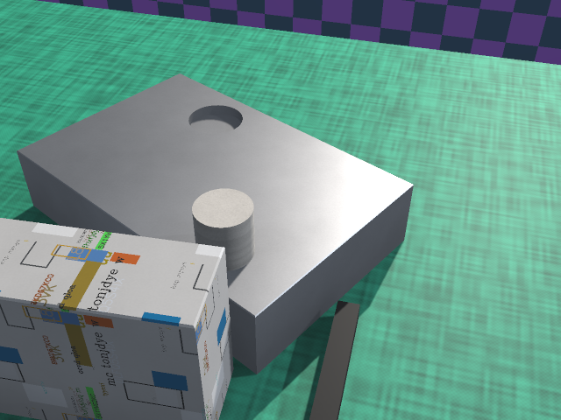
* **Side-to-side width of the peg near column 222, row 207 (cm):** 2.9
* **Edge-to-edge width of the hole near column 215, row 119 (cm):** 3.5
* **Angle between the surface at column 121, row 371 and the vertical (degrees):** 0
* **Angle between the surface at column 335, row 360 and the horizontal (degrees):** 0
